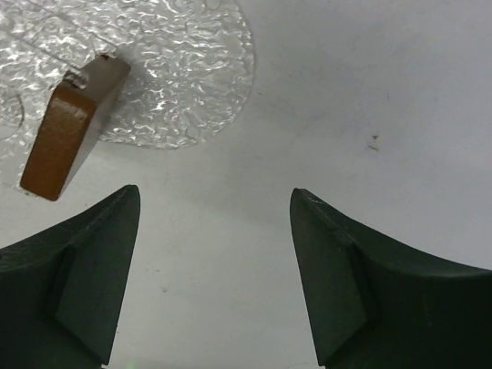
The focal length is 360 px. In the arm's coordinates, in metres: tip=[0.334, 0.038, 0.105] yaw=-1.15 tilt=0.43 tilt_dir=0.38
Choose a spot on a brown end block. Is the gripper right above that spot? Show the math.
Brown end block: at (77, 113)
Spot straight below the gripper: (212, 113)
Offset right in the picture: about -0.059 m
Offset up in the picture: about 0.028 m
Picture right, in the arm's axes = (cos(yaw), sin(yaw)) = (cos(-1.15), sin(-1.15)) = (0.408, -0.913)
Picture up, in the arm's axes = (-sin(yaw), cos(yaw)) = (0.913, 0.408)
Move = offset right * picture right + offset up * picture up = -0.059 * (0.408, -0.913) + 0.028 * (0.913, 0.408) = (0.001, 0.065) m
Target = tip + move = (0.334, 0.038) + (0.001, 0.065) = (0.335, 0.103) m
Length of the move = sqrt(0.001^2 + 0.065^2) = 0.065 m
Lined up (within 0.02 m)? 0.065 >= 0.02, so no
